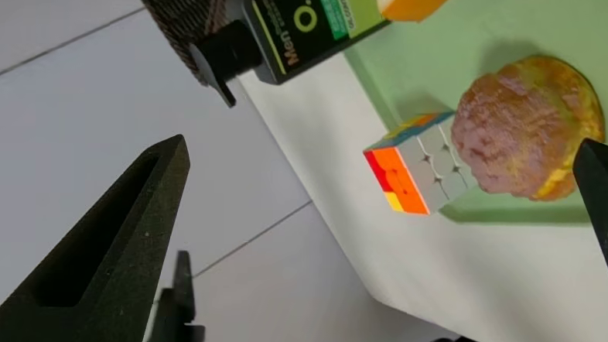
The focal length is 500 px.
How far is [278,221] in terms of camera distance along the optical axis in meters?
0.840

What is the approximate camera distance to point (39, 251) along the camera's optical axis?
742 mm

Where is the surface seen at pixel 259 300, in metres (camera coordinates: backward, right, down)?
(-0.821, -0.071, 0.211)

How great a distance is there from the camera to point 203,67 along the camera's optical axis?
12.64 inches

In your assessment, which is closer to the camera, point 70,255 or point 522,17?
point 70,255

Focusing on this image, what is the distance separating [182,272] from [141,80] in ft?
1.322

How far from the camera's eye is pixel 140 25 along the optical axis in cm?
80.0

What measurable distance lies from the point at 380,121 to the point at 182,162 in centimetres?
36.7

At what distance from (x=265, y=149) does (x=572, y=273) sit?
580 millimetres

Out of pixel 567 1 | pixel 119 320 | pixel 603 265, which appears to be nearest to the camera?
pixel 119 320

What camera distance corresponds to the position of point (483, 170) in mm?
253

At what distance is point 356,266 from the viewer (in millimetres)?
833

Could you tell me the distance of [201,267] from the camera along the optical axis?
0.802 metres

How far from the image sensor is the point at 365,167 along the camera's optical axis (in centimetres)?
56.4

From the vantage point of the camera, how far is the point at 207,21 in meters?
0.590

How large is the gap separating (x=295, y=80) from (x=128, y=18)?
34.3 cm

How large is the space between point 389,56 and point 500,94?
0.522 ft

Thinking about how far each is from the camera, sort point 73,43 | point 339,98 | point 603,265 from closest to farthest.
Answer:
point 603,265 < point 339,98 < point 73,43

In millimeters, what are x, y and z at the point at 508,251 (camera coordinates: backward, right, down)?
(-389, 163, 64)

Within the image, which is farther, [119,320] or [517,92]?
[517,92]

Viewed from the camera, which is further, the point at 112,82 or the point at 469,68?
the point at 112,82

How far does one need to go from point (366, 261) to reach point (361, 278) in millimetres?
94

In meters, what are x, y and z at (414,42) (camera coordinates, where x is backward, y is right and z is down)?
(-0.352, 0.079, -0.091)
